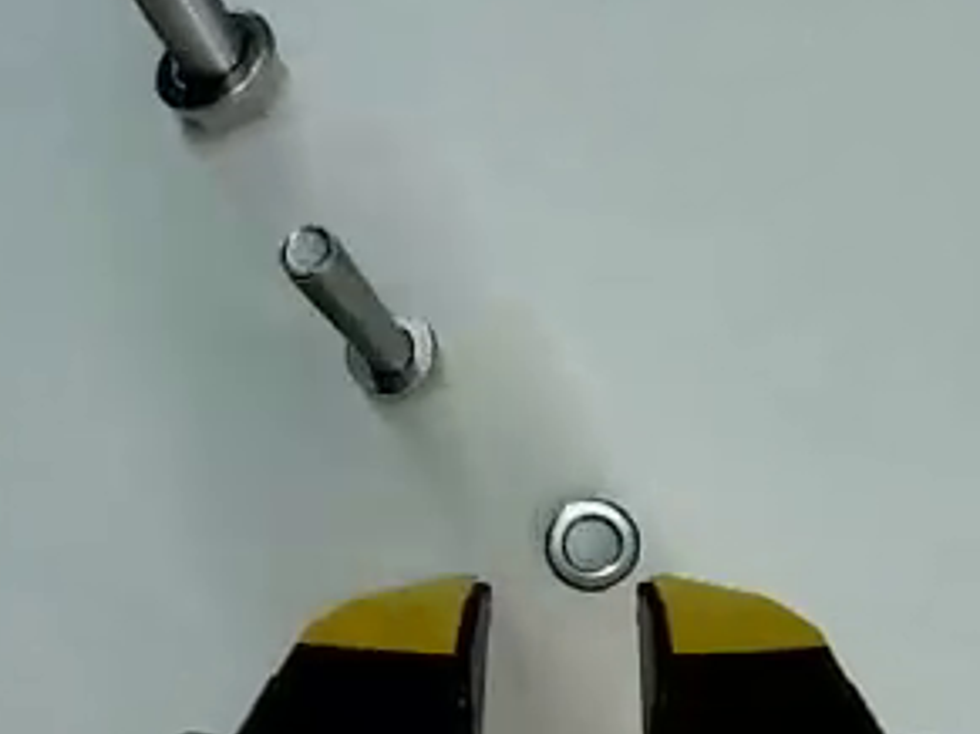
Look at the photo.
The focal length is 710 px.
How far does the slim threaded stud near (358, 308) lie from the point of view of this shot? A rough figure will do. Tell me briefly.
Estimated at 128 millimetres.
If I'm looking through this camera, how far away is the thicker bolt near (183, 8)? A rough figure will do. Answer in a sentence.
The thicker bolt near (183, 8) sits about 152 millimetres away.
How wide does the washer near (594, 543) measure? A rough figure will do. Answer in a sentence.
I'd say 20 millimetres.
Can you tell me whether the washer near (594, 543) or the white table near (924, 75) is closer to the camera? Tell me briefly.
The washer, I think.
